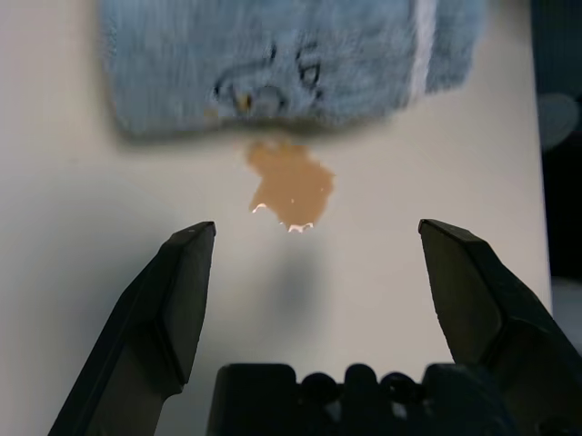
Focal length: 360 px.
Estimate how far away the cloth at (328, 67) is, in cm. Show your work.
Real size ≈ 17.1 cm
Endpoints: (105, 67), (469, 67)
Apparent size = 469 - 105 = 364 px
Distance from the camera = focal length * real size / apparent size = 360 * 17.1 / 364 = 16.9 cm
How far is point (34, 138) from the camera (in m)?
0.166
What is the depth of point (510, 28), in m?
0.272
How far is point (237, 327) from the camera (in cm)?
16.3
